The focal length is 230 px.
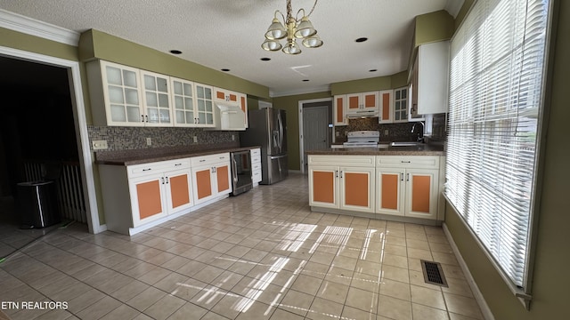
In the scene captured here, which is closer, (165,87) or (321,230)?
(321,230)

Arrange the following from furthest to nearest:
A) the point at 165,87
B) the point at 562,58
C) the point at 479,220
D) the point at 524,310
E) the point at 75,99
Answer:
the point at 165,87 → the point at 75,99 → the point at 479,220 → the point at 524,310 → the point at 562,58

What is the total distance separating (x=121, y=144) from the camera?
10.7ft

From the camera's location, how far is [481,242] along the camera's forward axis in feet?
4.99

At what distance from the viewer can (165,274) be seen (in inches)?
80.3

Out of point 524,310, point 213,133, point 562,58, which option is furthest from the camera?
point 213,133

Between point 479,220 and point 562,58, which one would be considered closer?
point 562,58

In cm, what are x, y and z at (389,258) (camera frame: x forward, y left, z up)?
(217, -98, -92)

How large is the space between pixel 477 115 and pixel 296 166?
17.6 feet

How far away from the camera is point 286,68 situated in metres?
4.39

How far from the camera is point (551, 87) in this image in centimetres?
90

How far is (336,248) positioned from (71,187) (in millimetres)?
3762

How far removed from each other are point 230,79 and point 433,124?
378 centimetres

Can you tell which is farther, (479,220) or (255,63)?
(255,63)

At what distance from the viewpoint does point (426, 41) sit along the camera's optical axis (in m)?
2.55

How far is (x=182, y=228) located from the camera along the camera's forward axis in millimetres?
3029

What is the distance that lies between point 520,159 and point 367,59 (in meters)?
3.38

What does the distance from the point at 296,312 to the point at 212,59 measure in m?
3.67

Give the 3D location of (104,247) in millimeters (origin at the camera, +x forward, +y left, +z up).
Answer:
(2576, 1993, -969)

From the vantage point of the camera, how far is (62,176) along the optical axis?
3.47 metres

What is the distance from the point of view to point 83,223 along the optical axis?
330 cm

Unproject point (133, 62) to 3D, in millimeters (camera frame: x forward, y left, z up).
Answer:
(3059, 1992, 1279)

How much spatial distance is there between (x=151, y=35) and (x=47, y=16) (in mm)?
905
